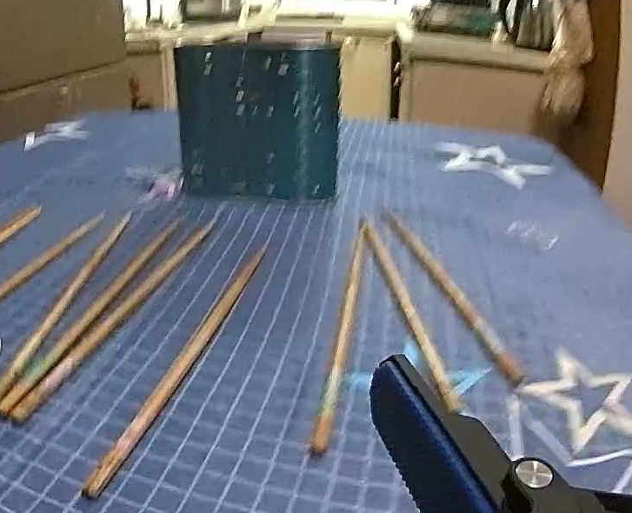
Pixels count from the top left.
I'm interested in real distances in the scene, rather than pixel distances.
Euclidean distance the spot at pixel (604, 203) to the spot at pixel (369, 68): 2.616 meters
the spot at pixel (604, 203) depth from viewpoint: 0.514 meters
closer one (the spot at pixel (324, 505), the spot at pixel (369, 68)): the spot at pixel (324, 505)
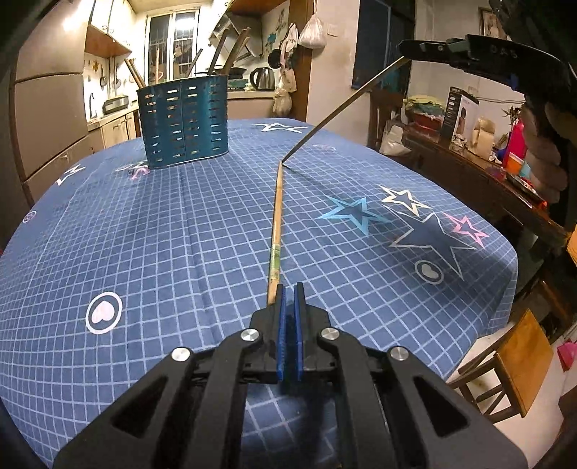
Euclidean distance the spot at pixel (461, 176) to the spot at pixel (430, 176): 0.185 meters
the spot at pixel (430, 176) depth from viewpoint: 0.793 meters
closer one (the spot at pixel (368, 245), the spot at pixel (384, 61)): the spot at pixel (368, 245)
